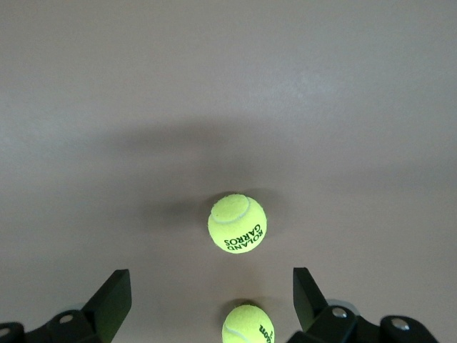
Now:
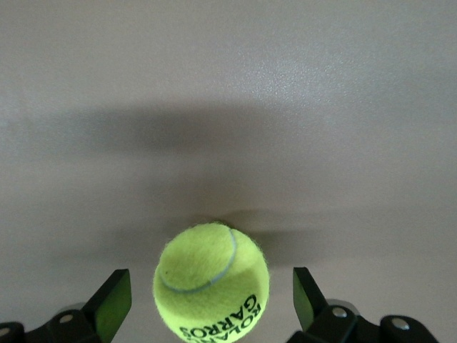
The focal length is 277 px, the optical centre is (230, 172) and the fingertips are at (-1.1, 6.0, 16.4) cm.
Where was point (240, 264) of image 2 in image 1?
[251, 210]
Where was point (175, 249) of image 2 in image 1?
[220, 205]
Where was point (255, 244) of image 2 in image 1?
[259, 203]
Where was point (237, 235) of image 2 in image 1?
[249, 199]
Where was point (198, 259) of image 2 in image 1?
[232, 208]
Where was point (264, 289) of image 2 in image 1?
[264, 223]
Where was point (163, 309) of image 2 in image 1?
[215, 233]
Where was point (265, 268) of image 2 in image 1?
[264, 214]
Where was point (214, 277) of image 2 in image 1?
[240, 215]
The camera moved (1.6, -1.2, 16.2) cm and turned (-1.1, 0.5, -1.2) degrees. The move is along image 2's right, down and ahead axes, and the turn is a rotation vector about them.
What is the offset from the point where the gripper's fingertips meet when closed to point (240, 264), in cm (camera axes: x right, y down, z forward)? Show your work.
In image 1: (251, 210)
Lens distortion: small
Corrected for the turn = (251, 210) rotated by (1.1, -0.5, 1.2) degrees = (248, 205)
Disparity in y = 205 − 264 = -59 px
Pixels from centre = 205 − 172 = 33 px
Depth = (focal length × move down − pixels from centre × move ahead) / disparity = (277 × (-1.2) − 33 × 16.2) / (-59) = (-332.4 − 534.6) / (-59) = -867 / (-59) = 14.7 cm
Right of the camera = (x − centre x) × depth / focal length = (240 − 230) × 14.7 / 277 = 0.5 cm
Down from the camera = (y − centre y) × depth / focal length = (264 − 172) × 14.7 / 277 = 4.9 cm
From the fingertips = (right, down, depth) − fingertips = (0.5, 4.9, 14.7) − (-1.1, 6.0, 16.4) = (1.6, -1.1, -1.7) cm
If I closed now, would that point be between the fingertips? maybe
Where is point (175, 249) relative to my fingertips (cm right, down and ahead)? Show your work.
In image 1: (220, 205)
Lens distortion: small
Corrected for the turn = (220, 205) rotated by (1.1, -0.5, 1.2) degrees = (217, 199)
Disparity in y = 199 − 249 = -50 px
Pixels from centre = 199 − 172 = 27 px
Depth = (focal length × move down − pixels from centre × move ahead) / disparity = (277 × (-1.2) − 27 × 16.2) / (-50) = (-332.4 − 437.4) / (-50) = -769.8 / (-50) = 15.4 cm
Right of the camera = (x − centre x) × depth / focal length = (175 − 230) × 15.4 / 277 = -3.1 cm
Down from the camera = (y − centre y) × depth / focal length = (249 − 172) × 15.4 / 277 = 4.3 cm
From the fingertips = (right, down, depth) − fingertips = (-3.1, 4.3, 15.4) − (-1.1, 6.0, 16.4) = (-2.0, -1.7, -1.0) cm
If I closed now, would that point be between the fingertips? no
